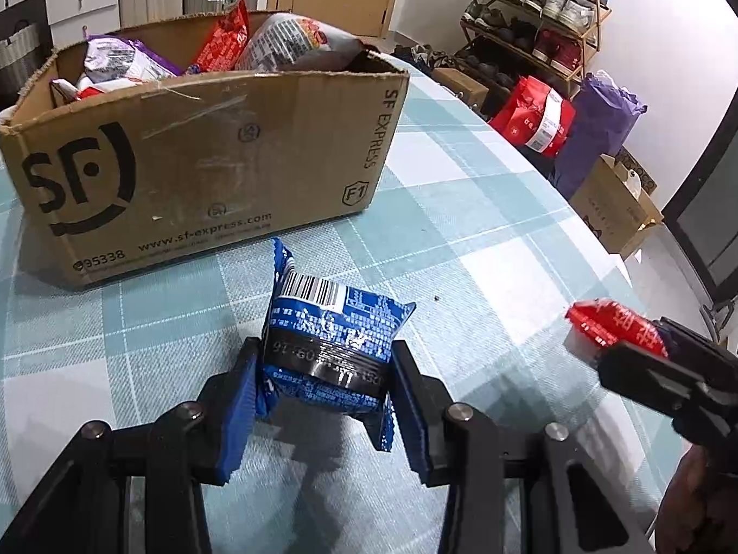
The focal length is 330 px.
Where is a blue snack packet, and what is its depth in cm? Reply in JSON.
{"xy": [326, 335], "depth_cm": 10.7}
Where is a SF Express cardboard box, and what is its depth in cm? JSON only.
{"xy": [139, 176], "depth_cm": 14.1}
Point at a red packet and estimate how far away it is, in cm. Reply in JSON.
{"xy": [227, 38], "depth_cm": 21.4}
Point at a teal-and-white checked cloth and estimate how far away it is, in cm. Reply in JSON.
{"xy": [326, 529], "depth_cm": 13.0}
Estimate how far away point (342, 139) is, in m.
0.180
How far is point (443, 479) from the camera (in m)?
0.062
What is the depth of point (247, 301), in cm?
20.2
